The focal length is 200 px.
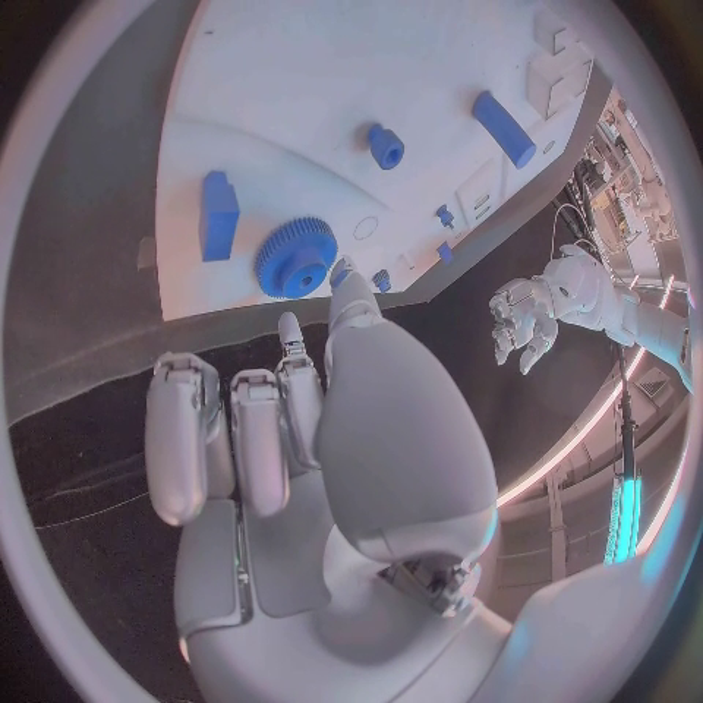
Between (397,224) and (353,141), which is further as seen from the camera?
(397,224)

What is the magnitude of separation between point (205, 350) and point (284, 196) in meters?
0.159

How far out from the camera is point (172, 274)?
0.084 meters

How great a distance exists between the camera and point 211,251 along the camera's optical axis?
0.207ft

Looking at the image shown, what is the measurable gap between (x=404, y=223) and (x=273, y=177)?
0.454 feet

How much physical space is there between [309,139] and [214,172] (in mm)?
41

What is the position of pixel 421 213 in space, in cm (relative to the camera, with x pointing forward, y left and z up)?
(16.9, -7.6, 11.0)

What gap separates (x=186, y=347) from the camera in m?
0.152

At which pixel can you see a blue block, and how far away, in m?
(217, 216), 0.055 m

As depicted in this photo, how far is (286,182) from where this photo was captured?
0.083m

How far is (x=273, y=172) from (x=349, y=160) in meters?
0.037

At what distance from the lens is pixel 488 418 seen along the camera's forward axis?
0.894 metres

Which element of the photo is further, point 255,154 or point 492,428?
point 492,428

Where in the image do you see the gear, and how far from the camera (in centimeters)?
(298, 257), 11.3 centimeters

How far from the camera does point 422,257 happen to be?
279 millimetres

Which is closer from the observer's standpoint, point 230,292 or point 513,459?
point 230,292

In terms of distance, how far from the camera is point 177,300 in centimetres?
10.3

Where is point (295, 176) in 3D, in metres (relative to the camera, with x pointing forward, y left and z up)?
(0.083, 0.025, 0.071)

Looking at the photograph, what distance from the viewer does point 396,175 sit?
0.331ft
